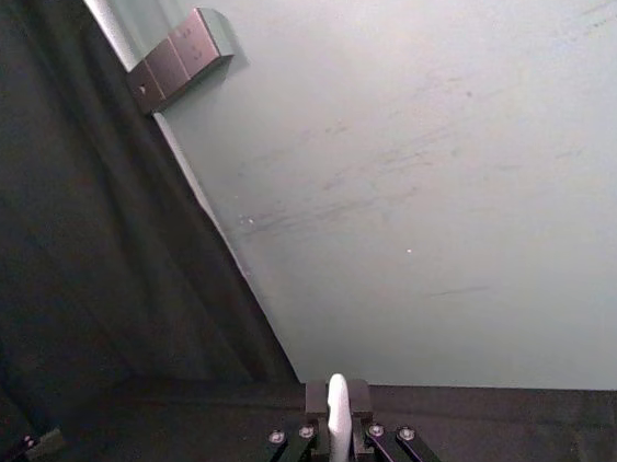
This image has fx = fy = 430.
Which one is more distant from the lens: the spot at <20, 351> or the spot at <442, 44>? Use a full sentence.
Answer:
Comparing the spot at <20, 351> with the spot at <442, 44>, the object at greater depth is the spot at <20, 351>.
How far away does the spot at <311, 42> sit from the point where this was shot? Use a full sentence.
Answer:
From where the picture was taken, the spot at <311, 42> is about 69.6 centimeters away.
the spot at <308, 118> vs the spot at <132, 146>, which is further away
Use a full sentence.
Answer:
Of the spot at <308, 118> and the spot at <132, 146>, the camera is farther from the spot at <132, 146>.
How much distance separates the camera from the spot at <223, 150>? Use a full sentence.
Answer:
As far as I can tell, the spot at <223, 150> is 89.8 centimeters from the camera.
